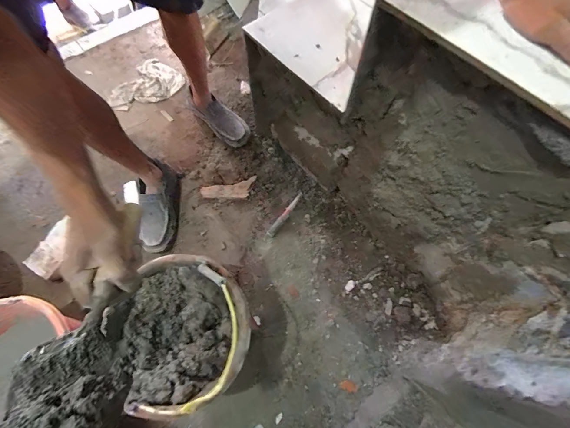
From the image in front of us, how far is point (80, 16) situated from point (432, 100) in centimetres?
169.2

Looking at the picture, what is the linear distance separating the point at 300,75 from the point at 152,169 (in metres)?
0.458

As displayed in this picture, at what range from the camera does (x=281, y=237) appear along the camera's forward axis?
0.755 meters

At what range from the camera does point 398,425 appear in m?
0.526

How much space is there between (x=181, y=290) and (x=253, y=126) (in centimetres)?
58.8

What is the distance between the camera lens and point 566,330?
0.365m

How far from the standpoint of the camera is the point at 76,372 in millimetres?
265

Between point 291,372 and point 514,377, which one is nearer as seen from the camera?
point 514,377

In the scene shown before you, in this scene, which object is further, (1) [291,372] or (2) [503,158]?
(1) [291,372]

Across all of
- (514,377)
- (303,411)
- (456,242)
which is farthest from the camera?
(303,411)

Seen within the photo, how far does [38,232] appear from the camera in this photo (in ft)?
2.500

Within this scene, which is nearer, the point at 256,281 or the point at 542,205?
the point at 542,205

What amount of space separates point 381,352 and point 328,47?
0.694m

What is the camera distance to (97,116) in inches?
22.30

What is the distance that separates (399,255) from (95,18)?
1.741 metres

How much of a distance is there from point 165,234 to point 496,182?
0.723m

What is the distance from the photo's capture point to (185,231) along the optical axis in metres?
0.759

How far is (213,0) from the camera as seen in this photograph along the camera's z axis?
1.041m

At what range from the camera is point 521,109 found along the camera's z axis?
27.8 centimetres

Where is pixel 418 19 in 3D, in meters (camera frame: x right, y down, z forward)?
(0.147, -0.213, 0.290)

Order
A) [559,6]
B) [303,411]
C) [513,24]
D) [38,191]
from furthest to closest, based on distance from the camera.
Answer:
[38,191], [303,411], [513,24], [559,6]

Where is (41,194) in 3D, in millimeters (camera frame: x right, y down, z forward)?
(-748, -59, 811)

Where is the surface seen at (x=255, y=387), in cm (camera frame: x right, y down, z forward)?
(-6.7, 39.9, 60.6)
